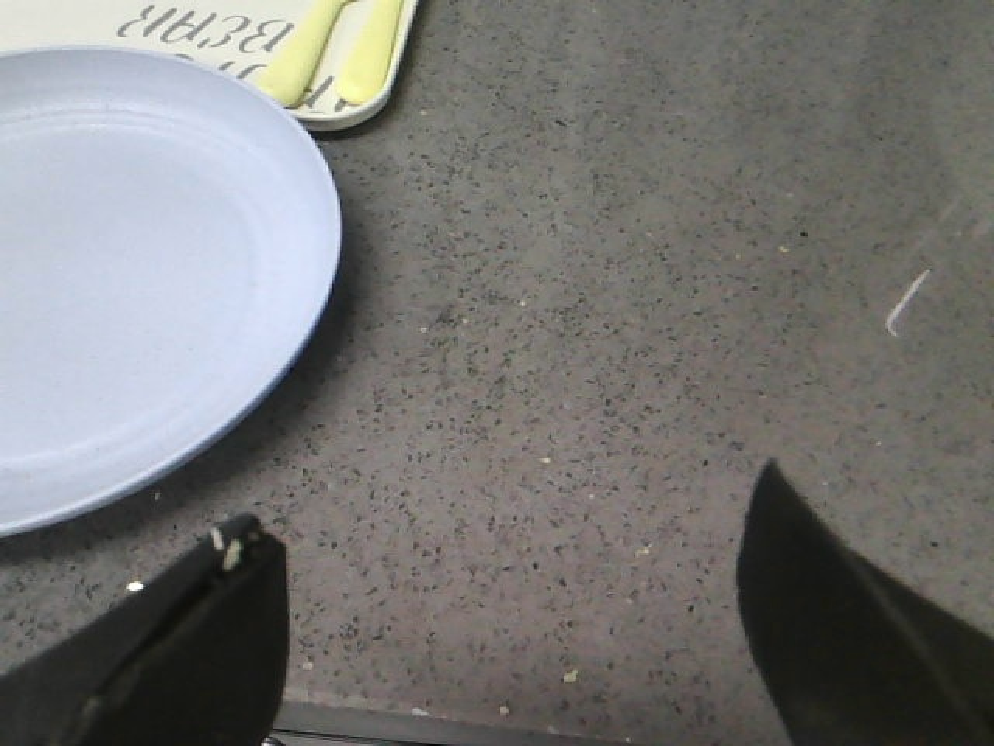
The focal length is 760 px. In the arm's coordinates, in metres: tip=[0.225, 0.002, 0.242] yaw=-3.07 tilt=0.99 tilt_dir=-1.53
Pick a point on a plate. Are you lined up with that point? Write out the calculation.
Plate: pixel (171, 224)
Where the gripper would land if lowered vertically: (492, 734)
Offset right in the picture ≈ -0.132 m
Offset up in the picture ≈ 0.192 m
Picture right, in the arm's axes = (cos(yaw), sin(yaw)) = (cos(-3.07), sin(-3.07)) = (-0.997, -0.072)
Picture up, in the arm's axes = (-sin(yaw), cos(yaw)) = (0.072, -0.997)
Move = offset right × picture right + offset up × picture up = -0.132 × (-0.997, -0.072) + 0.192 × (0.072, -0.997) = (0.145, -0.182) m
Target = tip + move = (0.225, 0.002) + (0.145, -0.182) = (0.370, -0.180) m
Distance to move = √(0.145² + (-0.182)²) = 0.233 m
Lined up (within 0.02 m)? 0.233 ≥ 0.02, so no
